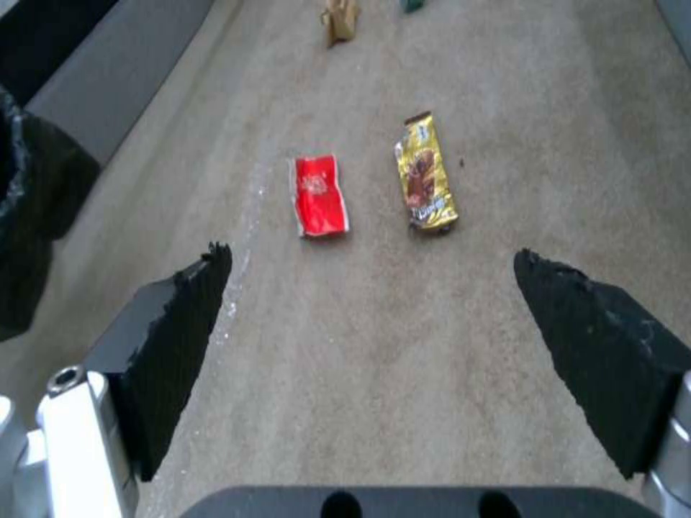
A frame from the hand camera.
What's the difference between how far the point at x=542, y=116 is and how far the point at x=234, y=468 is from the camera?
0.142 m.
Need depth of the point at x=348, y=192 from the camera.
0.631 m.
How far is the point at x=518, y=156 from me, looking through this camera?
0.560 m.
Camera-to-point at x=57, y=484 range?
0.056 m.
the depth at the point at x=379, y=409?
0.432 m.
Tell me how far it is between the point at x=57, y=484 and the point at x=348, y=192.
0.589 m.
Distance of the point at x=654, y=377 from the lens?
0.072 m.
The point at x=379, y=409 is how far from the point at x=234, y=468?
0.194 m.
